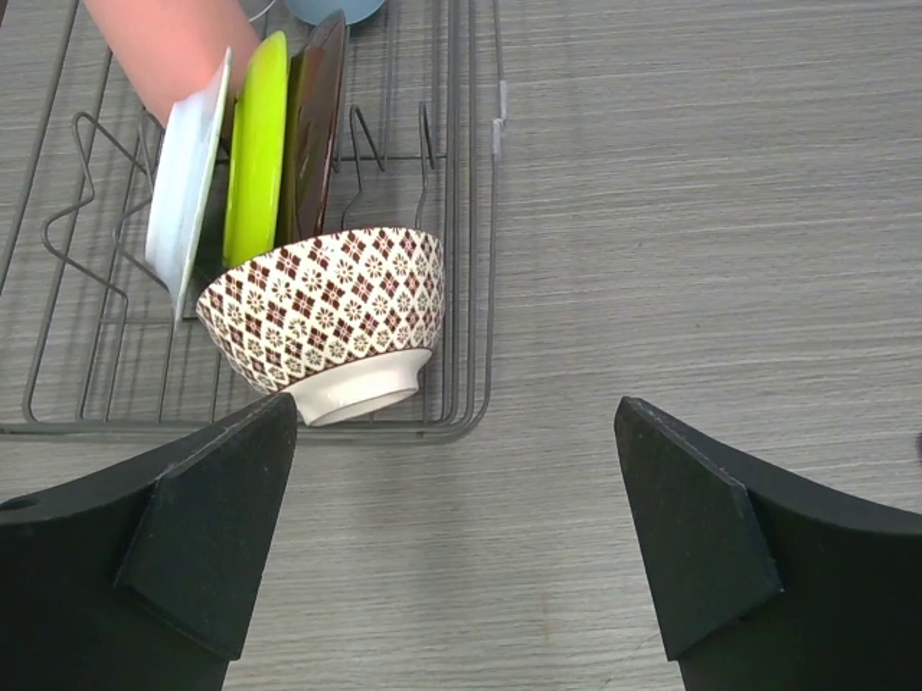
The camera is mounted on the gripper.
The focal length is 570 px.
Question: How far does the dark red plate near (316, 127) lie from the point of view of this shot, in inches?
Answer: 9.1 in.

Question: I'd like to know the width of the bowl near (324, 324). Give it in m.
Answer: 0.096 m.

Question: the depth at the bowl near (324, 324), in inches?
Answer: 8.6 in.

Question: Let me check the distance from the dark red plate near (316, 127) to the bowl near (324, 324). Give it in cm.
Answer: 8.2 cm.

